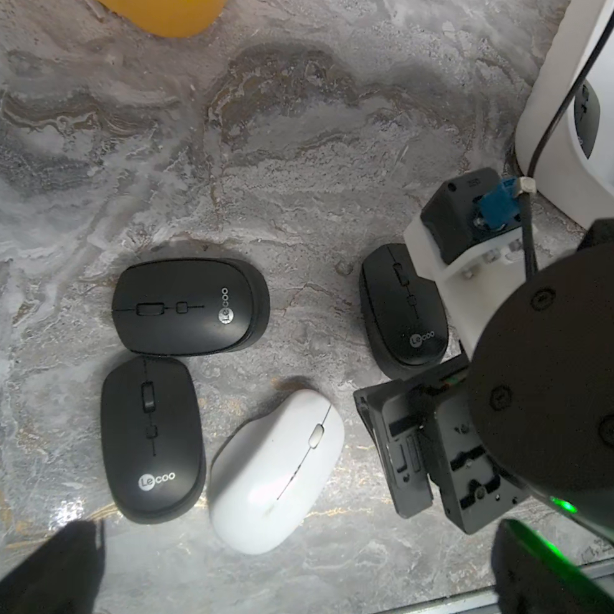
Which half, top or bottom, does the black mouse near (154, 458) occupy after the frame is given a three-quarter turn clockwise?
Bottom.

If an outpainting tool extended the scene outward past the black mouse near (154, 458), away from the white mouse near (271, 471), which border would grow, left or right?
Left.

